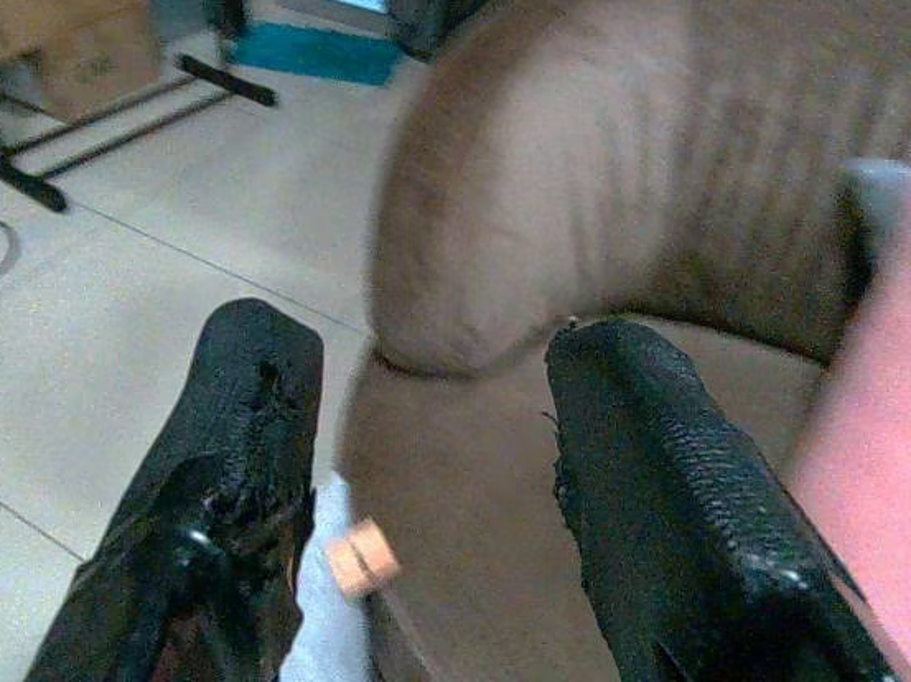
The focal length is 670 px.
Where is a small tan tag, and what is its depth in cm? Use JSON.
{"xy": [363, 557], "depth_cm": 52.2}
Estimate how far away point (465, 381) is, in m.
0.640
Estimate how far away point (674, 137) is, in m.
0.641
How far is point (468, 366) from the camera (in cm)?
62.4
